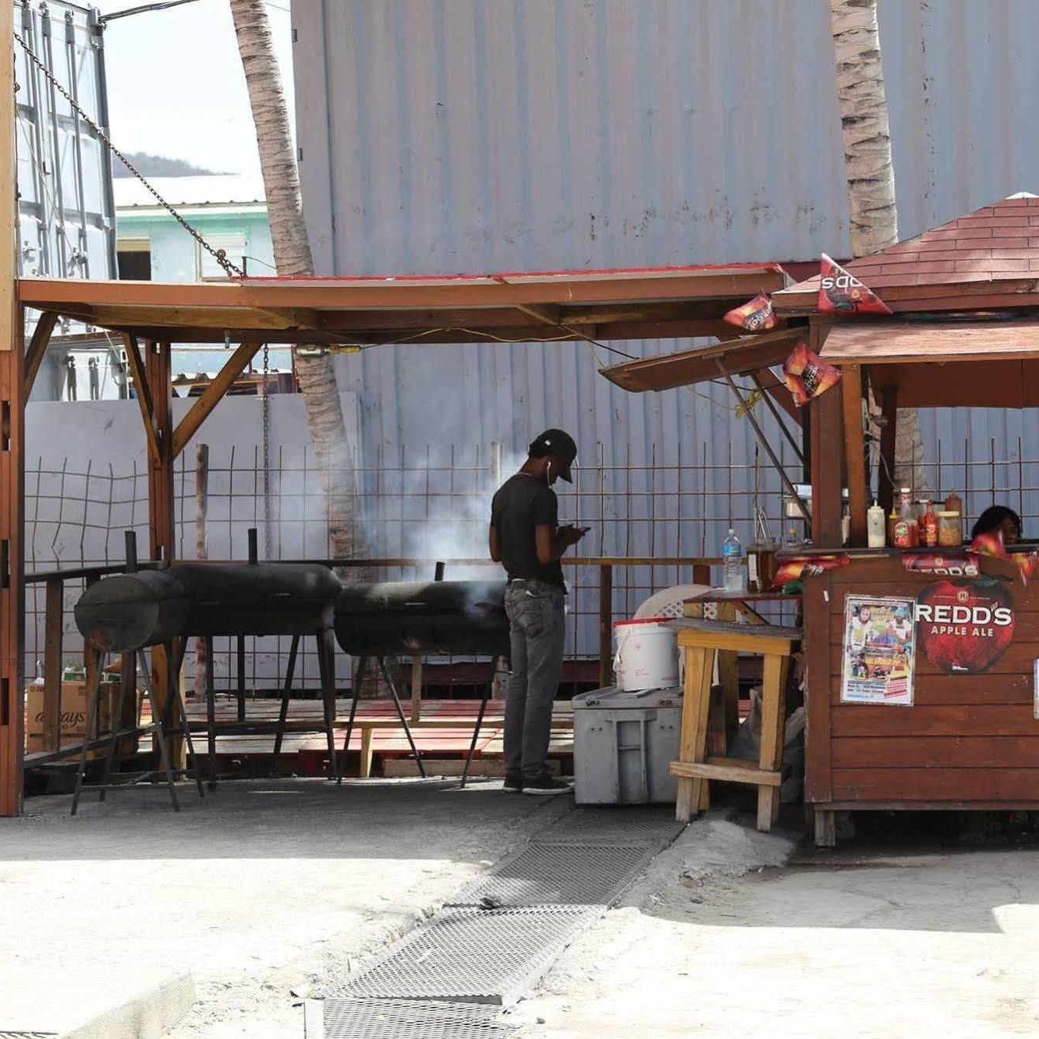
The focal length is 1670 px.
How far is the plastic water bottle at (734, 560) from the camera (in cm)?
932.8
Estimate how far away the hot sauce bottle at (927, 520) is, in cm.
791.0
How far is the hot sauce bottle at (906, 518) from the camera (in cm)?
788.7
